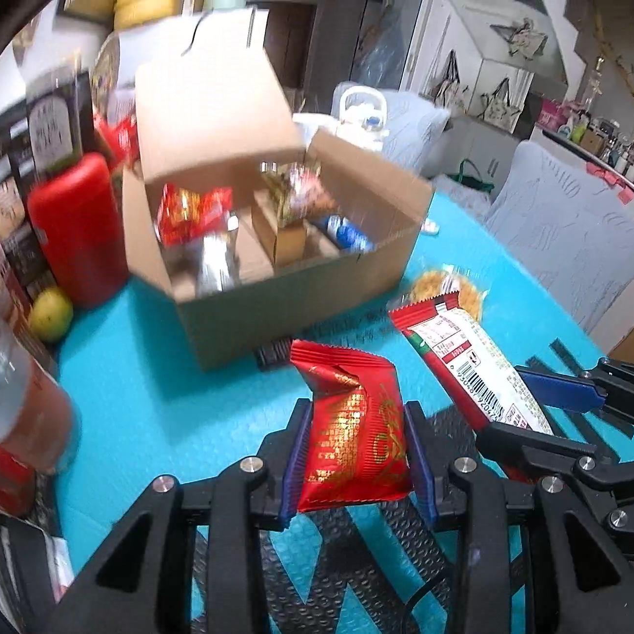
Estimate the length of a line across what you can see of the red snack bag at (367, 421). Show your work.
Physical span ≈ 3.4 cm
Opposite edges: (311, 425), (403, 420)
Apparent span = √((403 − 311)² + (425 − 420)²) = 92 px
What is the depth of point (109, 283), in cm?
24.3
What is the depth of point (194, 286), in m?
0.279
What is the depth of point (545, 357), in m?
0.307
